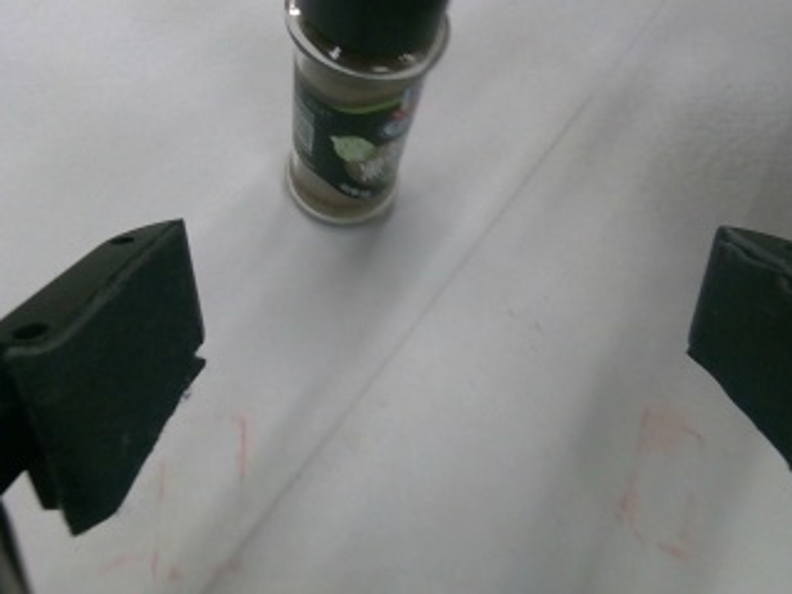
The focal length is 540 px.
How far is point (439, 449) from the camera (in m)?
0.174
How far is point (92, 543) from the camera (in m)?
0.144
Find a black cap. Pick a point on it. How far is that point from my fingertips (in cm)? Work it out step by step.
Where the fingertips would meet: pixel (437, 274), depth ≈ 10.8 cm
Black cap: pixel (379, 28), depth ≈ 12.1 cm
Ahead = object depth - fingertip depth = 12.1 - 10.8 = 1.3 cm
Right of the fingertips ≈ -1.2 cm
Down from the fingertips ≈ -5.6 cm
Total distance = √(ahead² + right² + down²) = √(1.3² + (-1.2)² + (-5.6)²) = 5.9 cm
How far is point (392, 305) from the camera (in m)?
0.190
